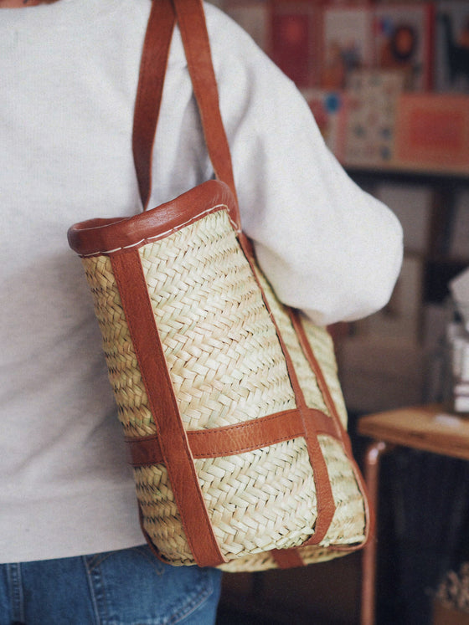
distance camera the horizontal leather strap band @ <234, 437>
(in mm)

916 mm

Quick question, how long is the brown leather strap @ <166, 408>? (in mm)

287 mm

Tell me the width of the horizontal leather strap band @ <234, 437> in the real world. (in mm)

25 mm

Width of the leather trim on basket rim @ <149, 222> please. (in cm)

2.7 cm

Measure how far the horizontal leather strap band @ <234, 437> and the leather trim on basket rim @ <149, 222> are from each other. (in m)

0.206 m

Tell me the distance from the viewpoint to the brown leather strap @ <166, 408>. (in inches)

35.9 in

